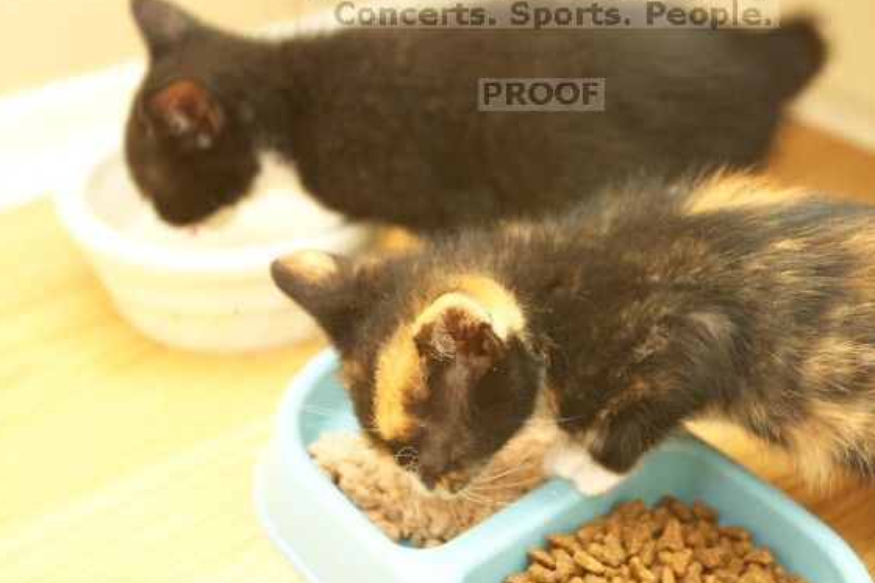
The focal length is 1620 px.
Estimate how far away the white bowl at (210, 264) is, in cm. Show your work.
Edge pixels: (56, 189), (360, 247)
Actual size ≈ 13.2 cm
Size in the image = √((360 − 56)² + (247 − 189)²) = 309 px
Depth = focal length × actual size ÷ size in the image = 1620 × 13.2 ÷ 309 = 69.2 cm
